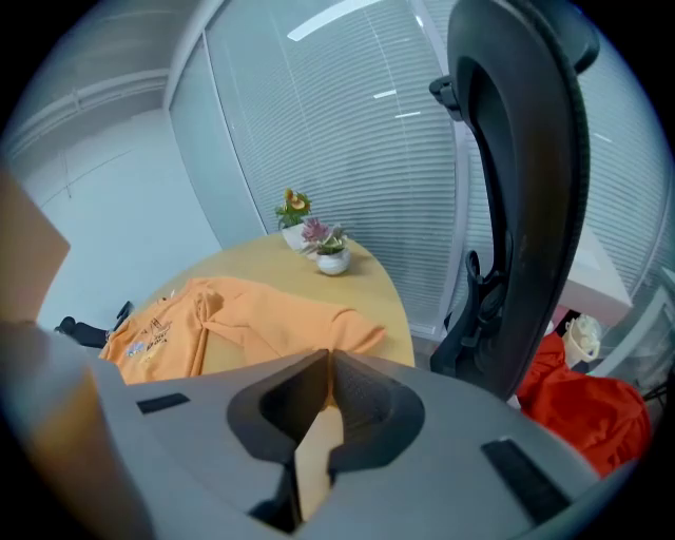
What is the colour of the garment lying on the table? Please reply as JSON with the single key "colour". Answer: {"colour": "orange"}
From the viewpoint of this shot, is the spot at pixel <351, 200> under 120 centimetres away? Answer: Yes.
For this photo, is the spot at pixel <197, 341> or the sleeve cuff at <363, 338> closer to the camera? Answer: The sleeve cuff at <363, 338>.
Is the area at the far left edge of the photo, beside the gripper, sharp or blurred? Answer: The area at the far left edge is blurred.
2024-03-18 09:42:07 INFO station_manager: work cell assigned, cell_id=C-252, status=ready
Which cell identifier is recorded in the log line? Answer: The recorded cell identifier is C-252.
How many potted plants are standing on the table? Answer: There are two potted plants on the table.
